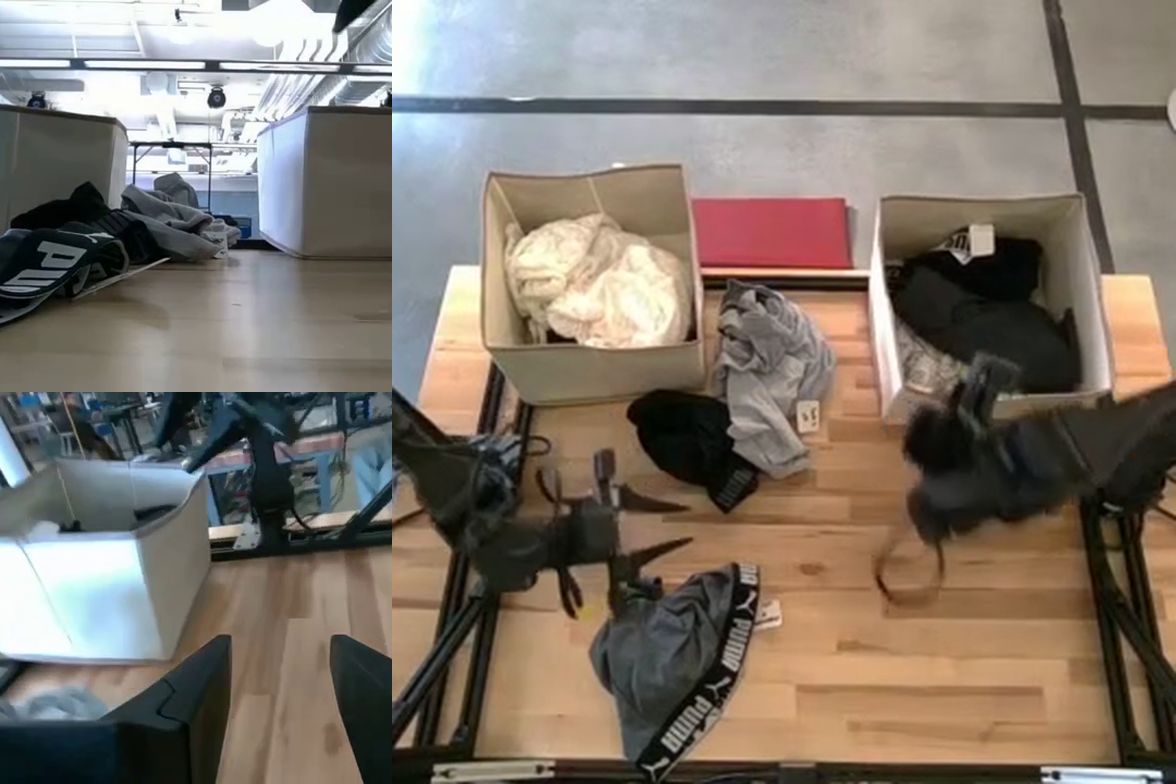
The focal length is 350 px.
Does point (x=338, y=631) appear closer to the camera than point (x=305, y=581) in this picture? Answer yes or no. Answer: yes
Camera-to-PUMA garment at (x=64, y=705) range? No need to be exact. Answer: The camera is 17 inches from the PUMA garment at (x=64, y=705).
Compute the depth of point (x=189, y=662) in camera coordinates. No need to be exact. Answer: Its depth is about 3 inches.
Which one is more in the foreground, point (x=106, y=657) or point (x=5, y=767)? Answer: Point (x=5, y=767) is nearer the lens.
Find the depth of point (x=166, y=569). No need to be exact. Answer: I'd say 19 inches.
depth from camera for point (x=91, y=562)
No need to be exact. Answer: Estimated at 18 inches.
